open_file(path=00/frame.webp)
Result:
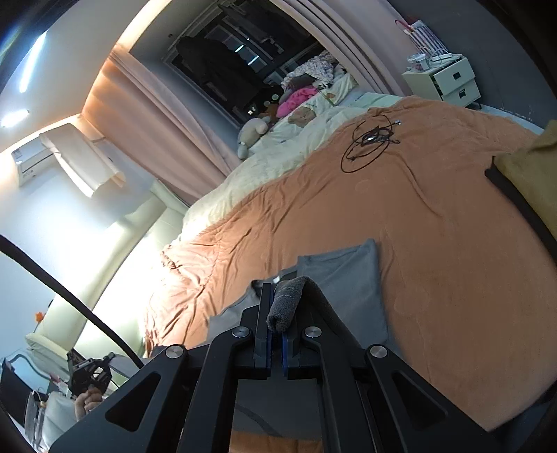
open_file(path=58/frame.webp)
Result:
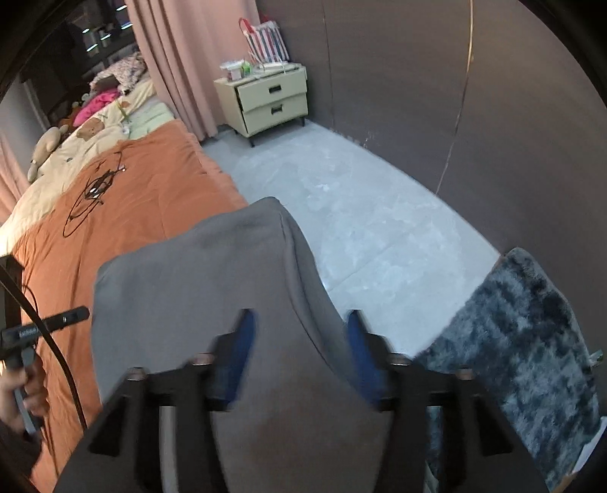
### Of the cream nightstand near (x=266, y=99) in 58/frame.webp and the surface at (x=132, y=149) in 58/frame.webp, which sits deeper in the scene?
The cream nightstand near (x=266, y=99) in 58/frame.webp.

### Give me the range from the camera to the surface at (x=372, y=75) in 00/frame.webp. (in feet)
Roughly 3.5 ft.

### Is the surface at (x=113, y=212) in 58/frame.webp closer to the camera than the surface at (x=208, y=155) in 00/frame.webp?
Yes.

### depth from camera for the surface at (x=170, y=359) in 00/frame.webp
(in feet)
Roughly 0.2 ft.

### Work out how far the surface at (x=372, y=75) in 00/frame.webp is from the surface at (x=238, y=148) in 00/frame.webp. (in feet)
Roughly 3.9 ft.

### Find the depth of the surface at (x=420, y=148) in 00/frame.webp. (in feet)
Roughly 1.1 ft.

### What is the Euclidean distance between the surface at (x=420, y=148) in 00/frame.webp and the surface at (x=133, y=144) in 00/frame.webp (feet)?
Roughly 6.4 ft.

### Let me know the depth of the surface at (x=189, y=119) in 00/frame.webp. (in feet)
Roughly 4.6 ft.

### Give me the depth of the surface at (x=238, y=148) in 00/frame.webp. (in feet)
Roughly 5.5 ft.

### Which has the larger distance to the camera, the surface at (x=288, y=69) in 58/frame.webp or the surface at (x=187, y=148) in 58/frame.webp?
The surface at (x=288, y=69) in 58/frame.webp.

